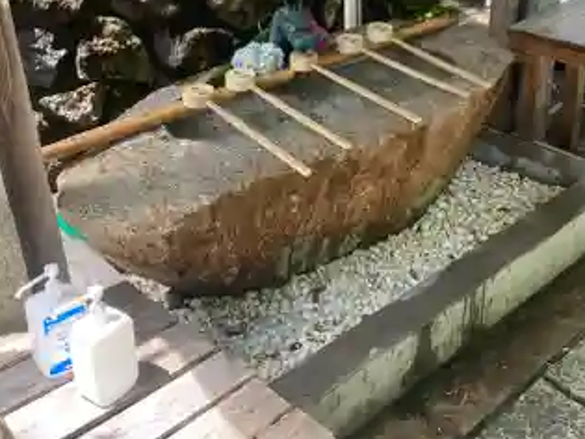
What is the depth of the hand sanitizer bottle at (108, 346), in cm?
204.3
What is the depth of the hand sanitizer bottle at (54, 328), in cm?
214.8
